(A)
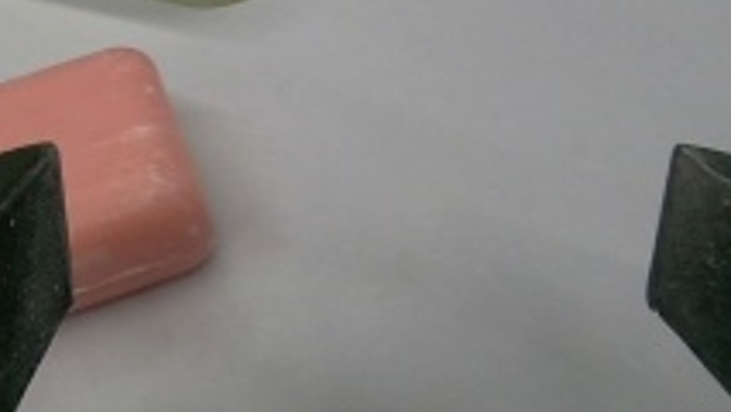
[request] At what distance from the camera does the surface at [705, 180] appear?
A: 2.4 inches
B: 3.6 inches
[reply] B
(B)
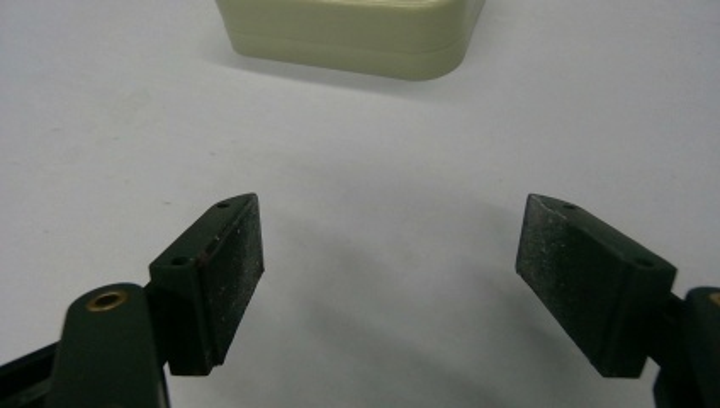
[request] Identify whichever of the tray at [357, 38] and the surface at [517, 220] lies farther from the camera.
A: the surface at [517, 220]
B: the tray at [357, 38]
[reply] B
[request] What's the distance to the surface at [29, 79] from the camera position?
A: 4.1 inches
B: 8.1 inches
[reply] B
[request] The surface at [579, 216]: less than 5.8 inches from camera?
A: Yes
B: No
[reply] A
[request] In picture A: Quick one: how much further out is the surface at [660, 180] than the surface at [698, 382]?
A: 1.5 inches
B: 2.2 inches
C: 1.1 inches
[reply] C
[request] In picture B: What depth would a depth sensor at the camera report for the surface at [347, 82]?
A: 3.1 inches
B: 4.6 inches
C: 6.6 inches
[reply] C
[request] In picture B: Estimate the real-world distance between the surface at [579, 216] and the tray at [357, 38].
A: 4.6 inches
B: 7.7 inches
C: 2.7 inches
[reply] A
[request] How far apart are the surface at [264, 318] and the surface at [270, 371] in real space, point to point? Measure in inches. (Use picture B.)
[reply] 0.6 inches
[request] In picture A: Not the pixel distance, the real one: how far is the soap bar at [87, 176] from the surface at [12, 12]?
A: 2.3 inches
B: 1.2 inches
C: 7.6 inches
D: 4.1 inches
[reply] D
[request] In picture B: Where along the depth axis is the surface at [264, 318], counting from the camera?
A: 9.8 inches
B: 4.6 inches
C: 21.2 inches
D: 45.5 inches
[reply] B
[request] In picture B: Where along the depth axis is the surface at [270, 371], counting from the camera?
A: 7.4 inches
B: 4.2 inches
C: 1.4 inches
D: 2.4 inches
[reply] B
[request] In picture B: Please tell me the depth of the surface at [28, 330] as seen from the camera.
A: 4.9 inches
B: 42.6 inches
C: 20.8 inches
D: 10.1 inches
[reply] A
